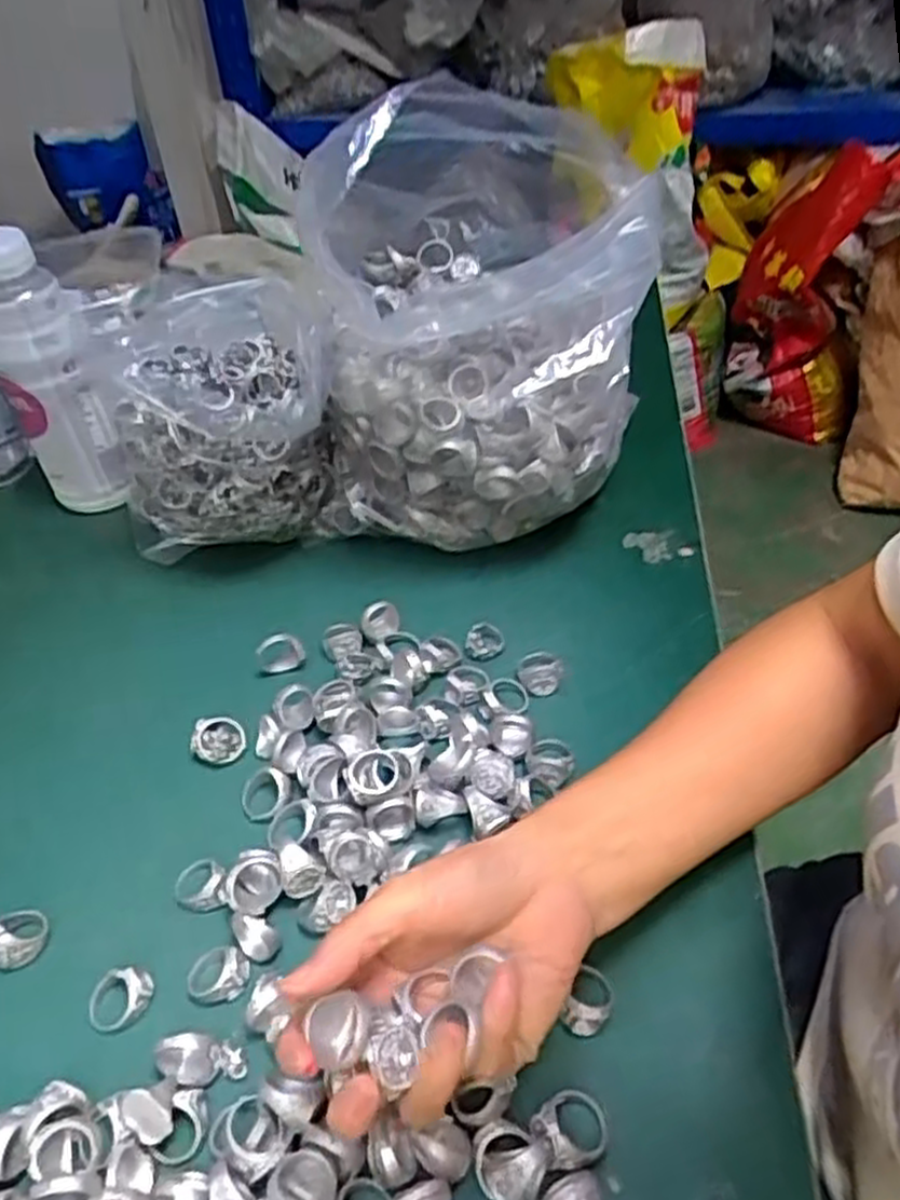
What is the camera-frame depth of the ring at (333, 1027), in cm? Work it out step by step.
Edge pixels: (337, 991), (337, 1073)
Actual size across the line of sight ~ 2.8 cm
Size in the image = 1073 - 991 = 82 px
Focal length ~ 860 px
Distance = focal length * actual size / size in the image = 860 * 2.8 / 82 = 29.4 cm
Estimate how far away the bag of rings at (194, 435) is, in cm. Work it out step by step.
Edge pixels: (171, 272), (171, 563)
Actual size across the line of sight ~ 19.8 cm
Size in the image = 563 - 272 = 291 px
Distance = focal length * actual size / size in the image = 860 * 19.8 / 291 = 58.5 cm
